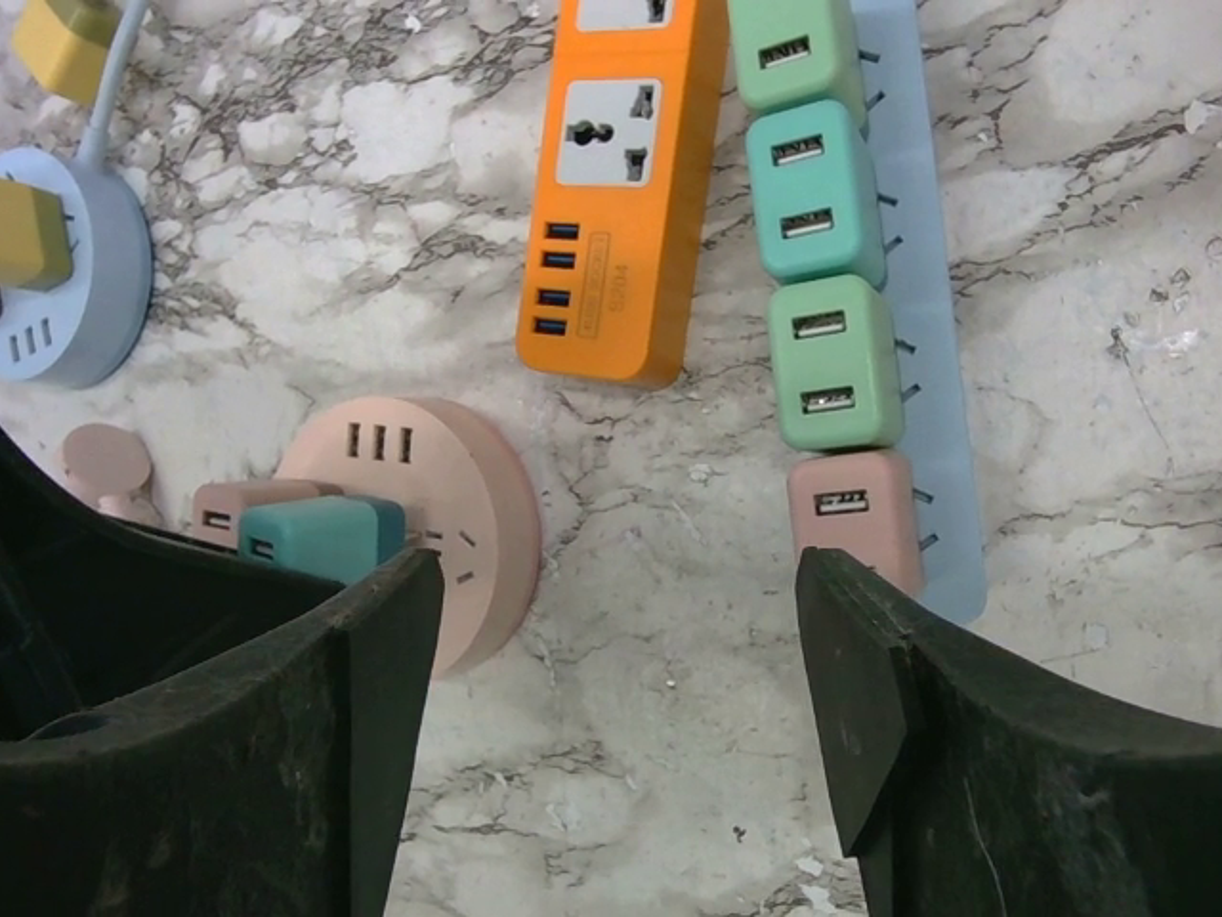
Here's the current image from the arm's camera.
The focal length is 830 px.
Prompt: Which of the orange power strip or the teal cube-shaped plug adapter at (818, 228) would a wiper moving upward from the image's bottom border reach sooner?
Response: The teal cube-shaped plug adapter

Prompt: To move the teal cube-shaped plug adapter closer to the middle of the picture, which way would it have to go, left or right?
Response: Left

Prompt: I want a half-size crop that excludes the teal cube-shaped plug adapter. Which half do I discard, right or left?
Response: Right

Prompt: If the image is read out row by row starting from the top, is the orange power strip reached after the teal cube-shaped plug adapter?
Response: No

